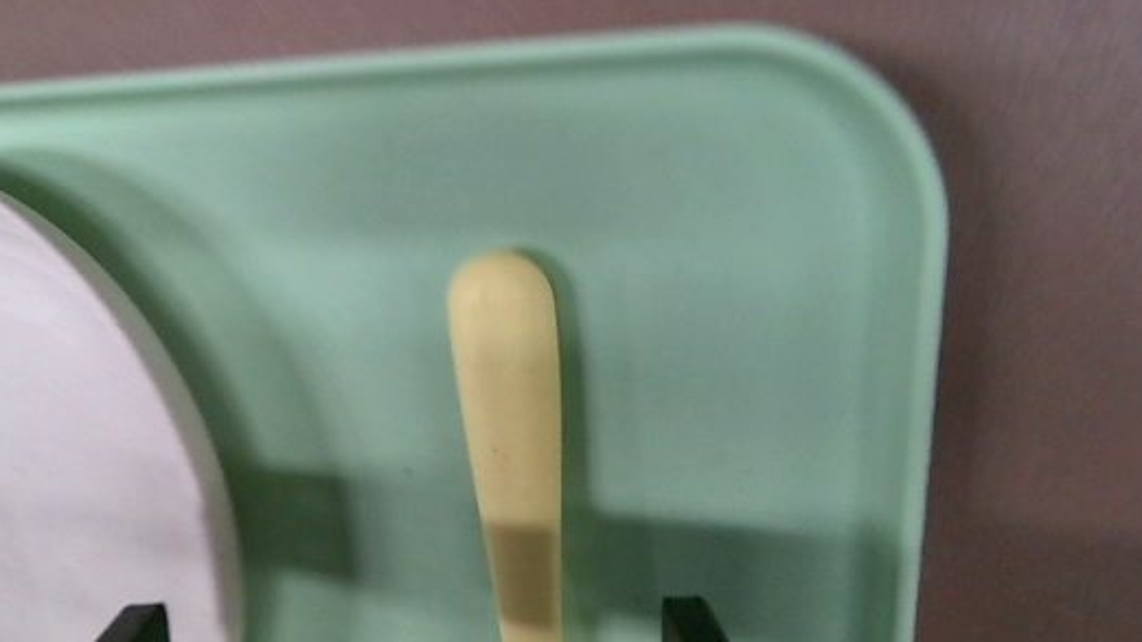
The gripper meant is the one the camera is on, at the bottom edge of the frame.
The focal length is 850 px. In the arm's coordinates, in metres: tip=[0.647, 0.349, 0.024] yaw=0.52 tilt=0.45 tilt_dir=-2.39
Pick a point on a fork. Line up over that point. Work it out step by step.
Fork: at (514, 507)
Where the gripper would land: (477, 556)
Offset right in the image ≈ 0.010 m
Offset up in the image ≈ 0.016 m
Image right, in the arm's axes = (cos(yaw), sin(yaw)) = (cos(0.52), sin(0.52)) = (0.868, 0.497)
Image up, in the arm's axes = (-sin(yaw), cos(yaw)) = (-0.497, 0.868)
Move = offset right · image right + offset up · image up = 0.010 · (0.868, 0.497) + 0.016 · (-0.497, 0.868) = (0.001, 0.019) m
Goal = tip + move = (0.647, 0.349) + (0.001, 0.019) = (0.648, 0.368) m
Length of the move = √(0.001² + 0.019²) = 0.019 m
Lined up before moving (within 0.02 m)? 0.019 < 0.02, so yes
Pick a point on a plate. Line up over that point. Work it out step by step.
Plate: at (7, 439)
Where the gripper would land: (477, 556)
Offset right in the image ≈ -0.146 m
Offset up in the image ≈ 0.007 m
Image right, in the arm's axes = (cos(yaw), sin(yaw)) = (cos(0.52), sin(0.52)) = (0.868, 0.497)
Image up, in the arm's axes = (-sin(yaw), cos(yaw)) = (-0.497, 0.868)
Move = offset right · image right + offset up · image up = -0.146 · (0.868, 0.497) + 0.007 · (-0.497, 0.868) = (-0.130, -0.066) m
Goal = tip + move = (0.647, 0.349) + (-0.130, -0.066) = (0.517, 0.283) m
Length of the move = √((-0.130)² + (-0.066)²) = 0.146 m
Lined up before moving (within 0.02 m)? 0.146 ≥ 0.02, so no
